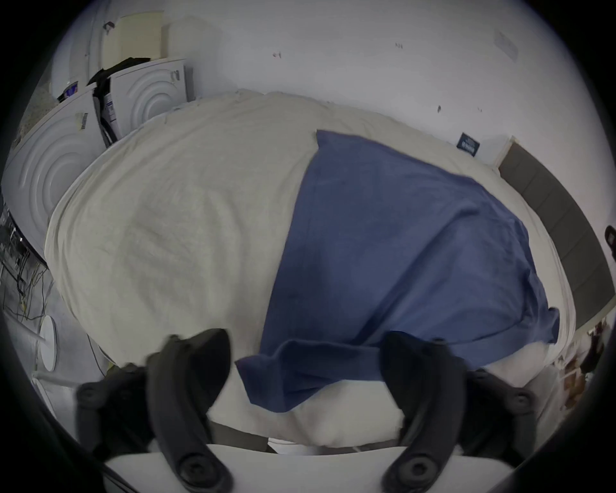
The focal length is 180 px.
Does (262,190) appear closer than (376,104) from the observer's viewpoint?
Yes

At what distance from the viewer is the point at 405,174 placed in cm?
29.0

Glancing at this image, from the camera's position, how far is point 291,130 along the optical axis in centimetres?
34.8

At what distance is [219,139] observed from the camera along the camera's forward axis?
298mm

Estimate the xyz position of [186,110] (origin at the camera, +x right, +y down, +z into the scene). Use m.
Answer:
(-0.503, -0.565, 0.497)

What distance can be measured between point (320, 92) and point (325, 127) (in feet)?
2.39

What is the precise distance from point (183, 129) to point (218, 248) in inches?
17.03

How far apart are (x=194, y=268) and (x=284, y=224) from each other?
0.10 m

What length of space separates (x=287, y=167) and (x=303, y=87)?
3.156ft

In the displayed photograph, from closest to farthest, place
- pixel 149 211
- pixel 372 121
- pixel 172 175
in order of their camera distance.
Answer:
pixel 149 211 < pixel 172 175 < pixel 372 121

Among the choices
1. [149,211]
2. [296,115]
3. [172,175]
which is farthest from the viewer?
[296,115]

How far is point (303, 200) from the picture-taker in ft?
0.69

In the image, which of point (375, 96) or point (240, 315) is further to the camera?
point (375, 96)

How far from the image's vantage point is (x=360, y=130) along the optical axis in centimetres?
40.8

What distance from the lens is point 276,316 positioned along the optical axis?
12.8 centimetres

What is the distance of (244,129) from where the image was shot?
1.105 ft

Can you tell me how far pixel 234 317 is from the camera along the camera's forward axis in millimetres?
126

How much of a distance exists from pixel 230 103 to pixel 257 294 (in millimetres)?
762

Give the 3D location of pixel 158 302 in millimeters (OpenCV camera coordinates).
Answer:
(-129, 47, 119)

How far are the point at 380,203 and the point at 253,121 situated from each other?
0.38 metres

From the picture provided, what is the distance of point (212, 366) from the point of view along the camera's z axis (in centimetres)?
6.7

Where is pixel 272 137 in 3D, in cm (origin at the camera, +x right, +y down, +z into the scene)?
(-7.0, -21.7, 31.6)

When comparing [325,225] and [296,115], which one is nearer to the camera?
[325,225]
